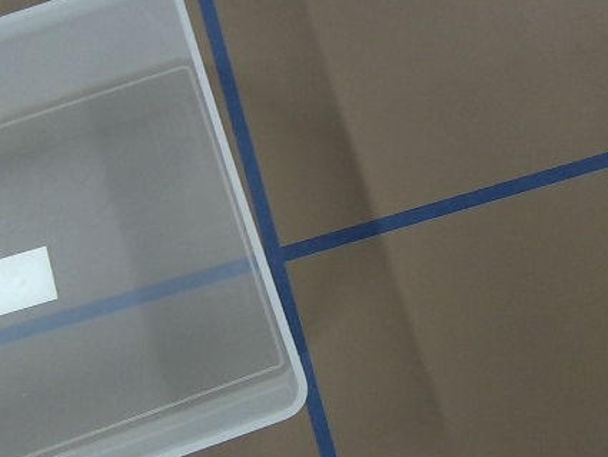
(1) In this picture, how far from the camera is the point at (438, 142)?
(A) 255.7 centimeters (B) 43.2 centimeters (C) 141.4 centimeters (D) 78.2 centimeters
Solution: (B)
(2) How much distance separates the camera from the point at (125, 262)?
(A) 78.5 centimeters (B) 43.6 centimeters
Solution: (B)
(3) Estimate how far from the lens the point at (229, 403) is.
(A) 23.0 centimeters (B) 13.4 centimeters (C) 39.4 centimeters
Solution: (C)
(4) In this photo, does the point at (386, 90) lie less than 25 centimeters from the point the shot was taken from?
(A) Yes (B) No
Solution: (B)
